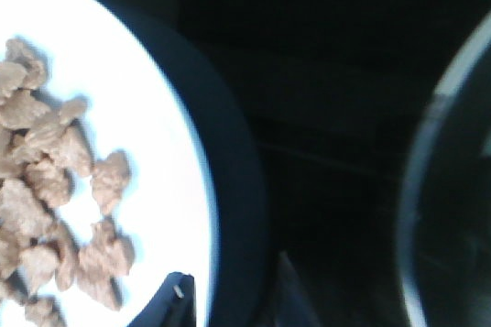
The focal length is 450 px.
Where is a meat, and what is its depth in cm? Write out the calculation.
Location: (112, 176)
Edge pixels: (97, 203), (123, 152)
Size in pixels = sqrt((123 - 97)^2 + (203 - 152)^2) = 57 px
Physical size: about 2.3 cm
Distance = focal length * physical size / size in pixels = 450 * 2.3 / 57 = 18.2 cm
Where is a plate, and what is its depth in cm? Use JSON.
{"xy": [136, 115], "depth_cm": 16.3}
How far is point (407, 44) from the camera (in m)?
0.13
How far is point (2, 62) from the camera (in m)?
0.18
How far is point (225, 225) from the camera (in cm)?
16.0
